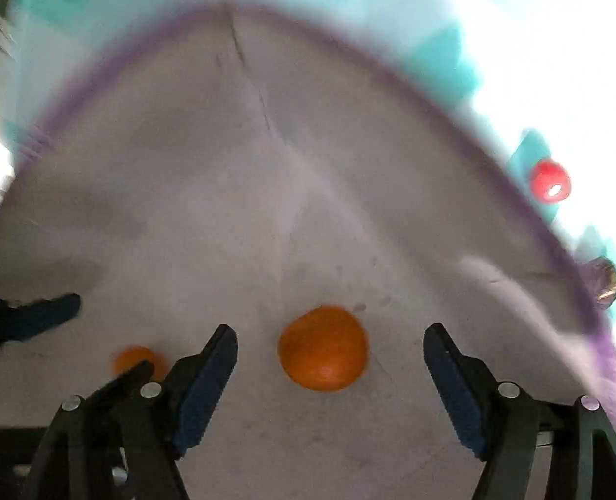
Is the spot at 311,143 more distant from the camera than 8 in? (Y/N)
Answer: N.
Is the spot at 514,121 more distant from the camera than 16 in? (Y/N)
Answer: N.
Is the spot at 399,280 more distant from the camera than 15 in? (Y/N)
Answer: N.
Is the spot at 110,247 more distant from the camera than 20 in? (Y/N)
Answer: N.
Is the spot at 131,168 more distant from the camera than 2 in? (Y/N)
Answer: Y.
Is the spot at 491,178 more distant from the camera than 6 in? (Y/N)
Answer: N.
